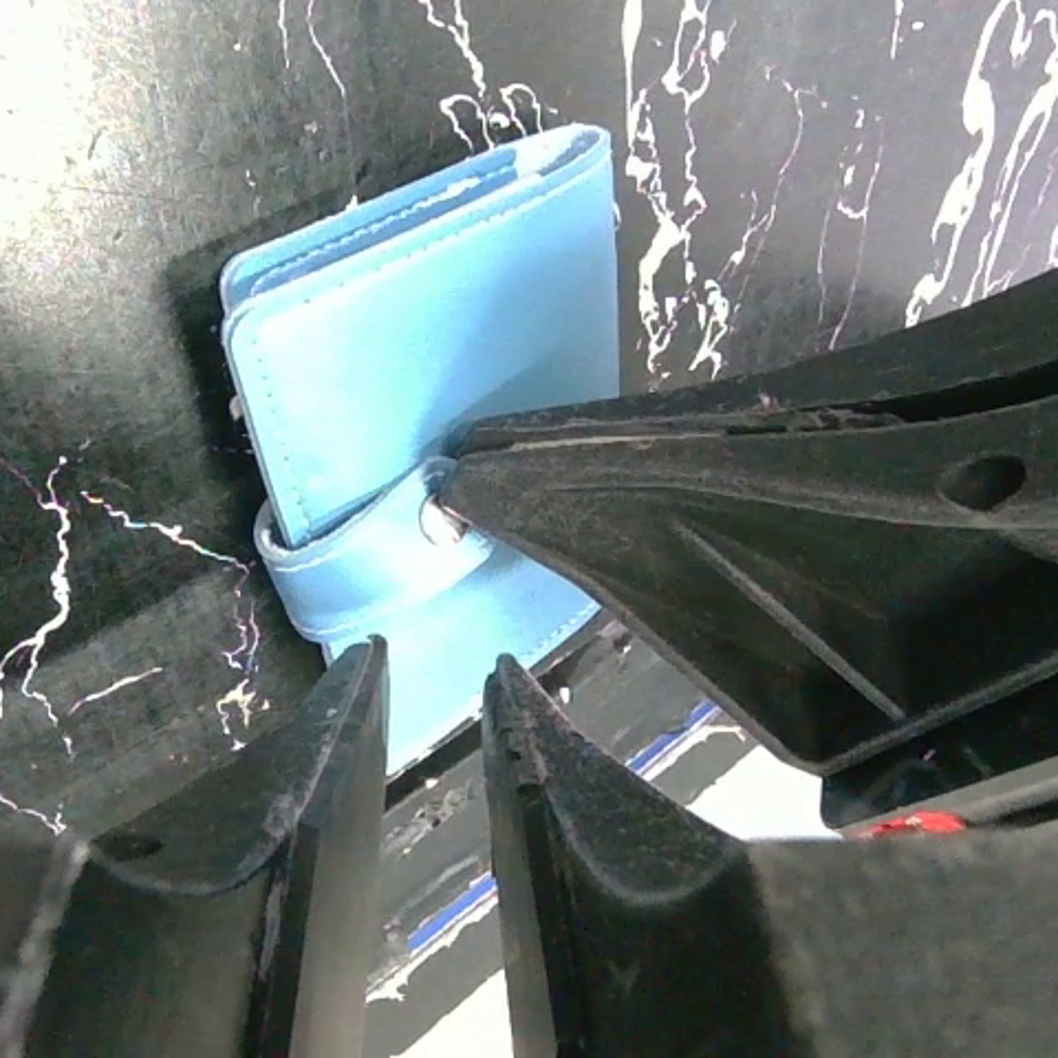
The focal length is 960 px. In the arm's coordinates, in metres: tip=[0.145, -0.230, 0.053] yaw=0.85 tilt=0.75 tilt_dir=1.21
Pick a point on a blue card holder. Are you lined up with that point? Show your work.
Blue card holder: pixel (424, 309)
Going straight down, the gripper lands at: (350, 588)
Error right in the picture ≈ 0.018 m
Error up in the picture ≈ 0.044 m
Picture right, in the arm's axes = (cos(yaw), sin(yaw)) = (cos(0.85), sin(0.85)) = (0.660, 0.751)
Picture up, in the arm's axes = (-sin(yaw), cos(yaw)) = (-0.751, 0.660)
Move = error right × picture right + error up × picture up = 0.018 × (0.660, 0.751) + 0.044 × (-0.751, 0.660) = (-0.021, 0.043) m
Target = tip + move = (0.145, -0.230) + (-0.021, 0.043) = (0.124, -0.187) m
Length of the move = √((-0.021)² + 0.043²) = 0.048 m
Lined up (within 0.02 m)? 0.048 ≥ 0.02, so no
